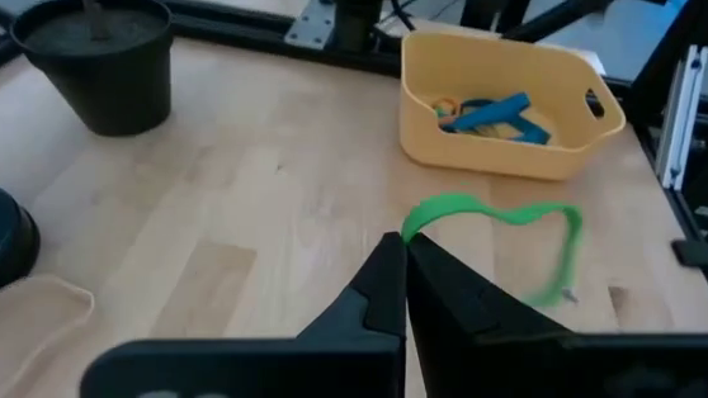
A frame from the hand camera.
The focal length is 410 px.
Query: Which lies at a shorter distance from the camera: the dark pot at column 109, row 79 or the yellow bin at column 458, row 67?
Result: The dark pot.
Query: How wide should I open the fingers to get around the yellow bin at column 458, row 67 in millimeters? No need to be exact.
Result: ~203 mm.
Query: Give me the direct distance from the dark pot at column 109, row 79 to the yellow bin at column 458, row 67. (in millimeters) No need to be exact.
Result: ~342 mm.
